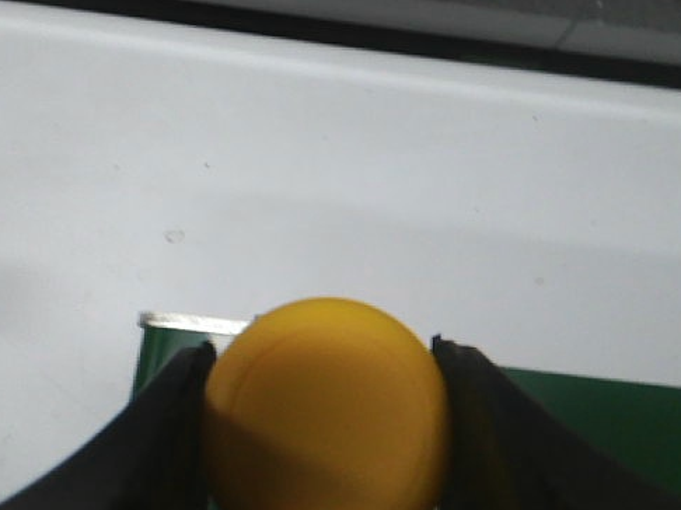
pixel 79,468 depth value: 0.080 meters
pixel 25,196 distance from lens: 0.327 meters
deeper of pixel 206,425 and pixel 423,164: Pixel 423,164
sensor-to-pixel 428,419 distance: 0.105 meters
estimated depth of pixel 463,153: 0.353 meters
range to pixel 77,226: 0.326 meters
